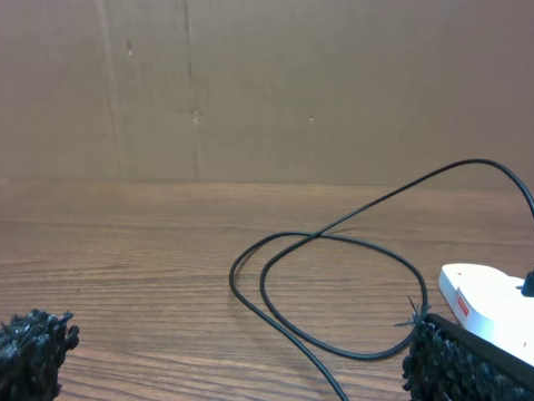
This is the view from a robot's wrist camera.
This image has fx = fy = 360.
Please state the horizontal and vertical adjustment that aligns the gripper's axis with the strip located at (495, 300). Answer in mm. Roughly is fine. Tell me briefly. You'd move 199 mm right and 118 mm down.
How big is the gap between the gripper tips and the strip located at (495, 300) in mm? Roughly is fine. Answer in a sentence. The strip located at (495, 300) lies roughly 277 mm from the fingertips.
